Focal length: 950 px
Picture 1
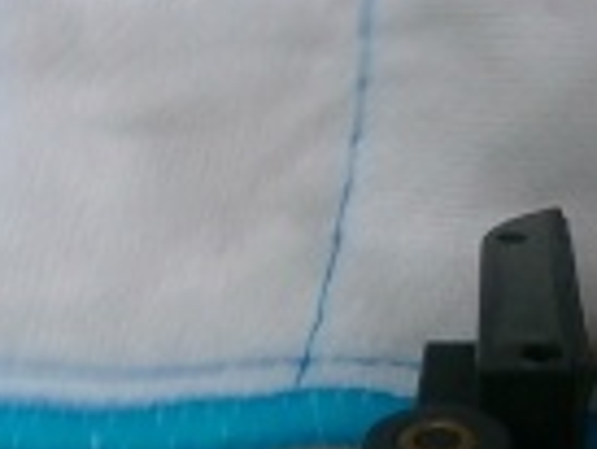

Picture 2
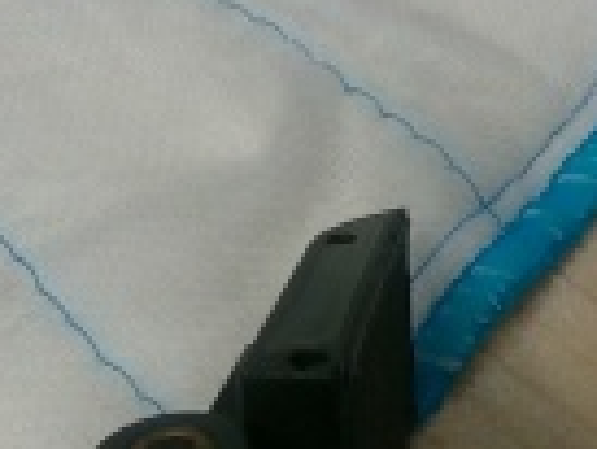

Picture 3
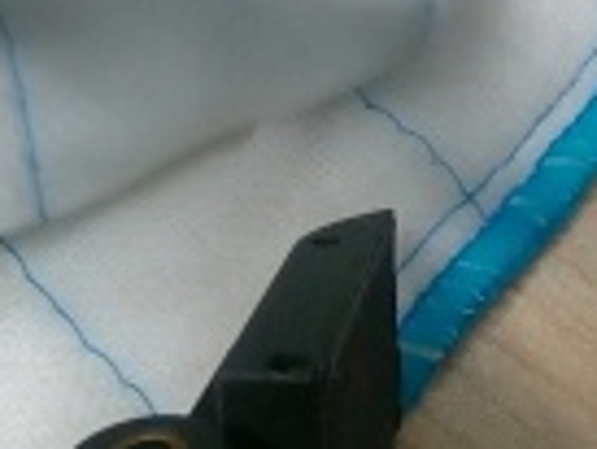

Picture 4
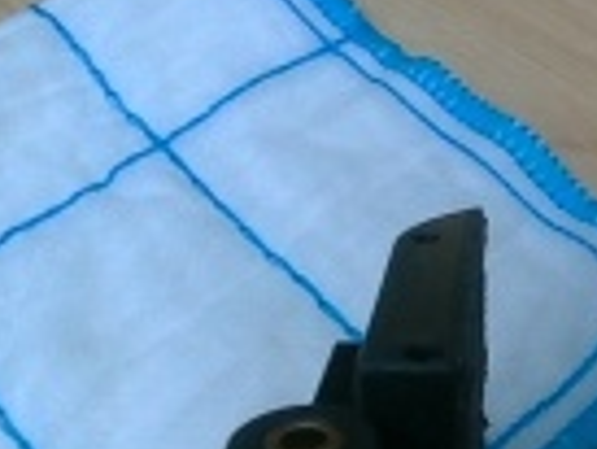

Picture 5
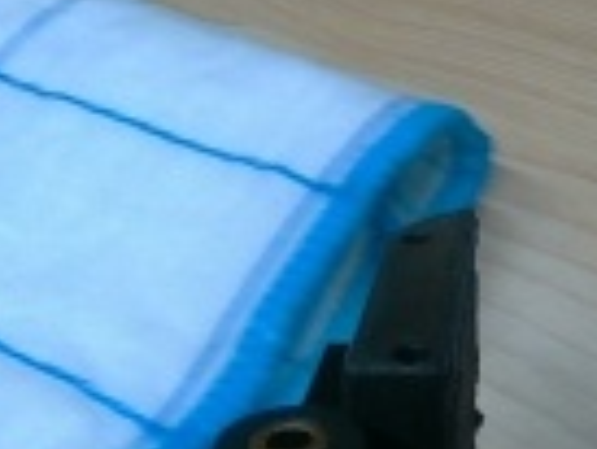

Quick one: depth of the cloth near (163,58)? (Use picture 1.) 12.1 cm
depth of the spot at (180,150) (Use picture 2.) 13.3 cm
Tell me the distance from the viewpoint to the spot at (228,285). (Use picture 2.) 12.1 cm
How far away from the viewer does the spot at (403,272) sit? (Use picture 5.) 9.1 cm
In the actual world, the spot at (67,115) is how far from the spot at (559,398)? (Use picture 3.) 6.8 cm
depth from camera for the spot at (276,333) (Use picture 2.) 7.5 cm
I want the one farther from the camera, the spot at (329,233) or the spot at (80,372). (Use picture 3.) The spot at (80,372)
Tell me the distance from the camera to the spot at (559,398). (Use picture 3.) 10.5 cm
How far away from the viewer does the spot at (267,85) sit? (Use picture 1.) 11.6 cm
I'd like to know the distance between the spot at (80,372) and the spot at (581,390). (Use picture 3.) 5.9 cm
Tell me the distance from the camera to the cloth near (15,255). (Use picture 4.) 17.8 cm
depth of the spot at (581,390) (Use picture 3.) 10.5 cm
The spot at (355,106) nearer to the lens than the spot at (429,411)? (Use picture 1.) Nope
